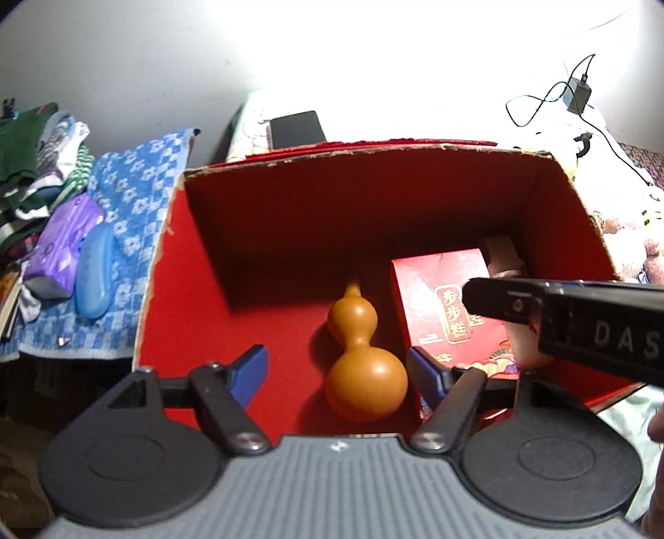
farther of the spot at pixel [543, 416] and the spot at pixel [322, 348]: spot at pixel [322, 348]
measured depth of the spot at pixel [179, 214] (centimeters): 19.6
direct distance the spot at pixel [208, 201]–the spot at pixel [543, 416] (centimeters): 23.9
